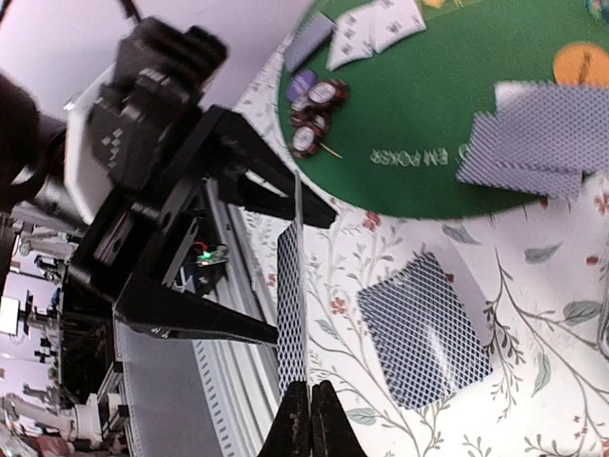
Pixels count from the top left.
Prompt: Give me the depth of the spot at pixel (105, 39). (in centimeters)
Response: Around 39.2 cm.

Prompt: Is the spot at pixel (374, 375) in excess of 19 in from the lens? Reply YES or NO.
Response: NO

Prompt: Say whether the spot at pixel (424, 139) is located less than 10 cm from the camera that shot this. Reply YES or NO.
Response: NO

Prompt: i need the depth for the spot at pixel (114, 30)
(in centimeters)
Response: Its depth is about 38.9 cm.

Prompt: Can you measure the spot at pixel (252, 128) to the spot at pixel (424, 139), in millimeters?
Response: About 145 mm, straight-line.

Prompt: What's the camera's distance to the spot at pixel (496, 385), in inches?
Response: 6.3 in or so.

